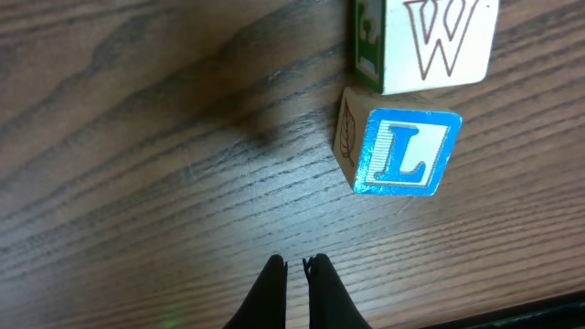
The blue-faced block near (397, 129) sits 5.5 centimetres from the gripper's fingertips.
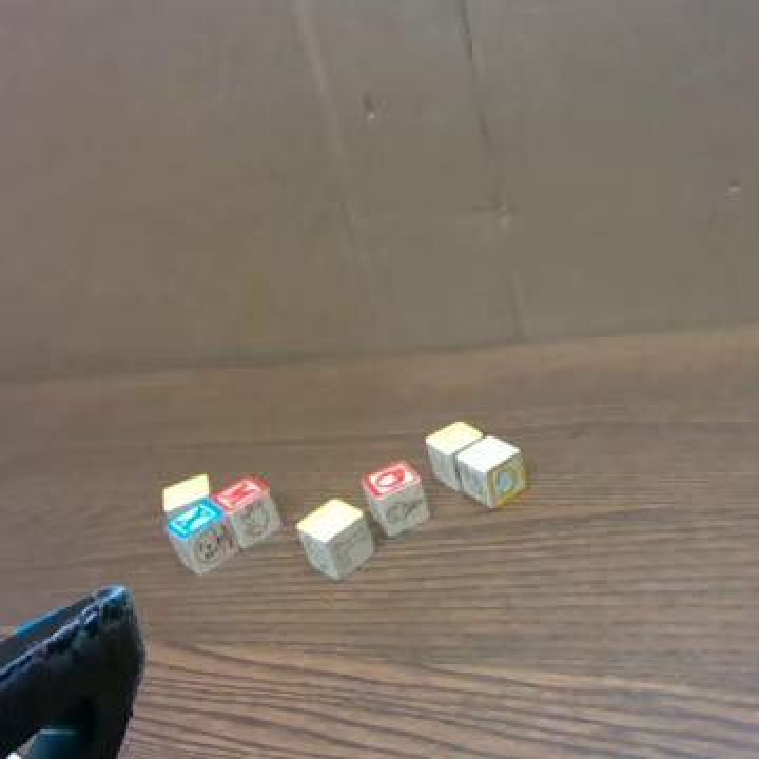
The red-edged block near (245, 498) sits 37.7 centimetres from the gripper's fingertips.
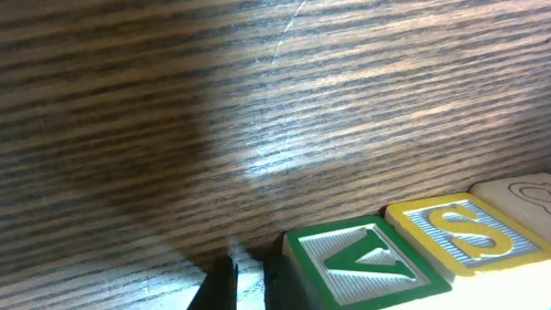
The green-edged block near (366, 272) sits 3.2 centimetres from the gripper's fingertips.
